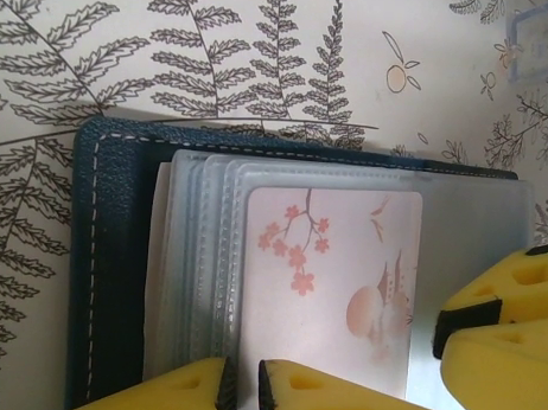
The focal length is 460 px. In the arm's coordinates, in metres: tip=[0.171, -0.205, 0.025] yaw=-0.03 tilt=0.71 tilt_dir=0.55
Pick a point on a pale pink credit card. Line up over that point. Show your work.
Pale pink credit card: pixel (335, 269)
Where the gripper would land: (241, 376)
Offset right in the picture ≈ 0.025 m
Offset up in the picture ≈ 0.020 m
Picture right, in the arm's axes = (cos(yaw), sin(yaw)) = (cos(-0.03), sin(-0.03)) = (1.000, -0.030)
Picture up, in the arm's axes = (-sin(yaw), cos(yaw)) = (0.030, 1.000)
Move = offset right * picture right + offset up * picture up = 0.025 * (1.000, -0.030) + 0.020 * (0.030, 1.000) = (0.026, 0.019) m
Target = tip + move = (0.171, -0.205) + (0.026, 0.019) = (0.197, -0.186) m
Distance to move = sqrt(0.026^2 + 0.019^2) = 0.032 m
Already lined up (within 0.02 m)? 0.032 >= 0.02, so no
